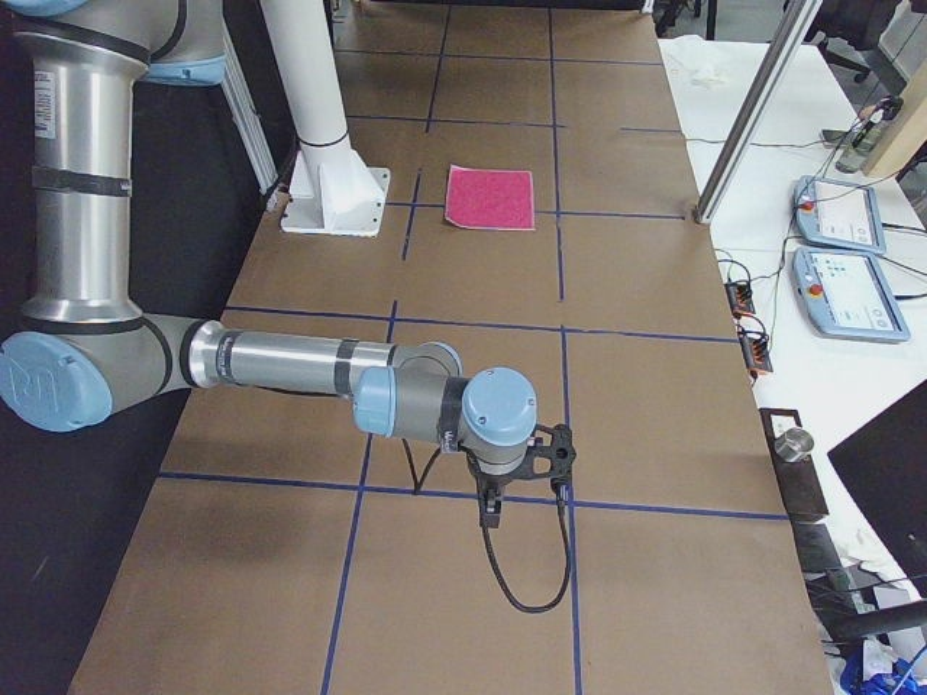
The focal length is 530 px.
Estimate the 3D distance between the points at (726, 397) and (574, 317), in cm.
36.5
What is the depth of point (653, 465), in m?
1.053
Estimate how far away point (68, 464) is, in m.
0.917
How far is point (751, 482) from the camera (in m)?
1.030
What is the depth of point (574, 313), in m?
1.261
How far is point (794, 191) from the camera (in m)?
1.653
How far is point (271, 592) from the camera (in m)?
0.915
